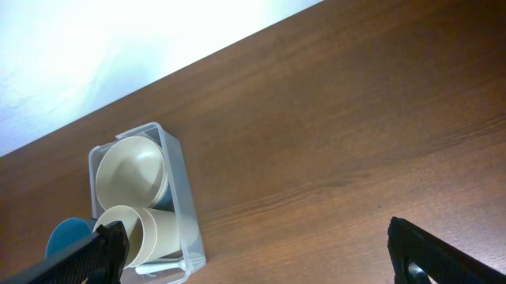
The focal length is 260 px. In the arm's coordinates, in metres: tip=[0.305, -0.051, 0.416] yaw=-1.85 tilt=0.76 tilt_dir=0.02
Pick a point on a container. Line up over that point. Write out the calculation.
Container: pixel (182, 206)
Spot straight below the gripper: (310, 222)
Offset right in the image ≈ -0.238 m
Offset up in the image ≈ 0.028 m
Image right, in the arm's axes = (cos(yaw), sin(yaw)) = (cos(-1.85), sin(-1.85)) = (-0.276, -0.961)
Image up, in the arm's axes = (-sin(yaw), cos(yaw)) = (0.961, -0.276)
Move = offset right × image right + offset up × image up = -0.238 × (-0.276, -0.961) + 0.028 × (0.961, -0.276) = (0.093, 0.221) m
Goal = tip + move = (0.305, -0.051) + (0.093, 0.221) = (0.398, 0.170) m
Length of the move = √(0.093² + 0.221²) = 0.240 m
Lined up before the move (within 0.02 m)? 0.240 ≥ 0.02, so no
